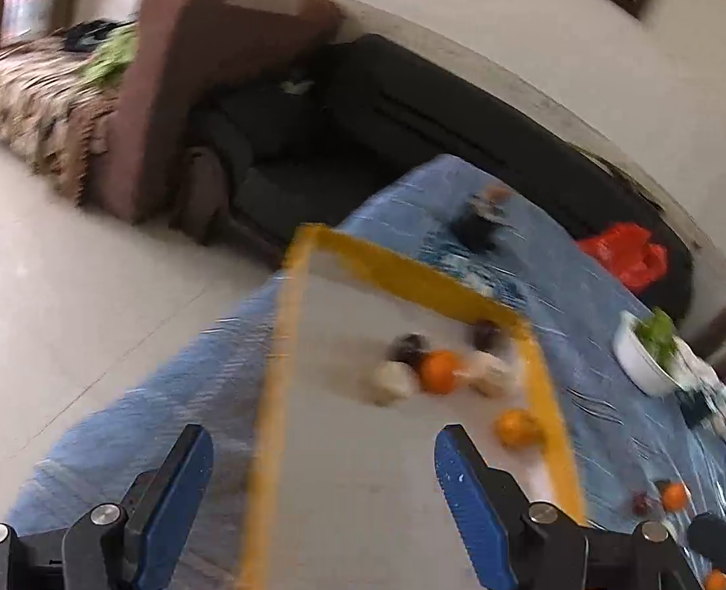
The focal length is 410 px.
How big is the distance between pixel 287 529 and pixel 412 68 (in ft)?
5.544

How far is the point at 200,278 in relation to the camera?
1.299m

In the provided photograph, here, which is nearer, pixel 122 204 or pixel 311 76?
pixel 122 204

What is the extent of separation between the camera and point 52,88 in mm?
1126

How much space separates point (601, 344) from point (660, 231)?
4.423 ft

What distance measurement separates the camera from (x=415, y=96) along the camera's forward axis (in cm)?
150.2

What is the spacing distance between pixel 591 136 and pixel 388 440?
1.801 metres

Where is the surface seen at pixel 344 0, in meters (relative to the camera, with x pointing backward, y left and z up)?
(-1.567, 0.051, 1.397)

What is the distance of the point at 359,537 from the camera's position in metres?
0.195

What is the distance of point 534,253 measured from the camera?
620 millimetres

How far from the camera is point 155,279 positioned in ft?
3.977

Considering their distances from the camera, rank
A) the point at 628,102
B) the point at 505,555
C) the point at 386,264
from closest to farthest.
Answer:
the point at 505,555 < the point at 386,264 < the point at 628,102

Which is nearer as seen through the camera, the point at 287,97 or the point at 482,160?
the point at 287,97

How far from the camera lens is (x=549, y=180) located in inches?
58.38

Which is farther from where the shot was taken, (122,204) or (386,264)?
(122,204)

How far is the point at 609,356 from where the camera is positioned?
1.665 feet

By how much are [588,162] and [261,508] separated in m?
1.791

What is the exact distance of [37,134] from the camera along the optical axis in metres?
1.161

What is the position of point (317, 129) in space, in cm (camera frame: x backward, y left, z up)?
(-146.9, 16.2, 63.5)

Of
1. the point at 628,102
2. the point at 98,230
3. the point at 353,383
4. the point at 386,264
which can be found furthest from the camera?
the point at 628,102

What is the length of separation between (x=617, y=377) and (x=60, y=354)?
49.10 inches

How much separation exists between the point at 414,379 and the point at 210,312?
105.2 cm

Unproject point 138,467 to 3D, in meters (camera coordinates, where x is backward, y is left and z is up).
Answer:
(-0.167, 0.110, -0.084)
